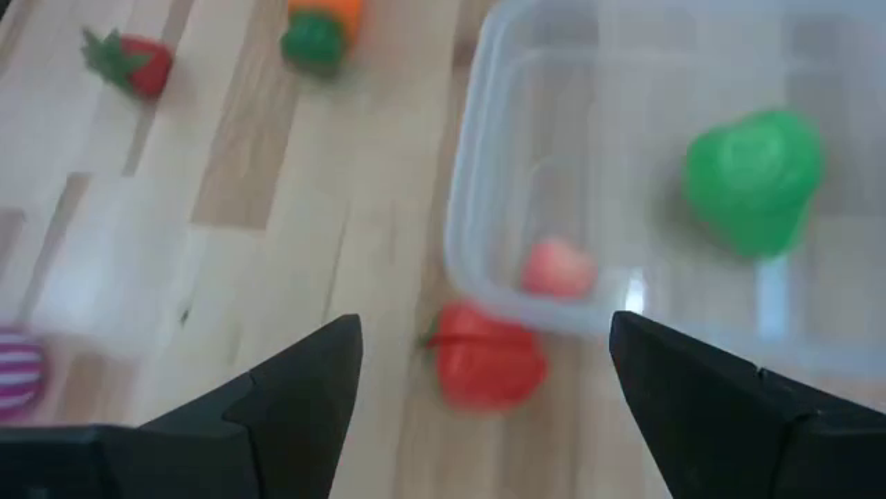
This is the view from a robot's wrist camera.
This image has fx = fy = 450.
Does the red toy strawberry at <130, 60> surpass 19 millimeters in width? (Y/N)
Answer: Y.
What depth does the camera see the red toy strawberry at <130, 60> at, in millimeters? Digits only.
Answer: 253
Camera distance of the red toy fruit at <490, 355>, in millimeters? Digits only.
Answer: 169
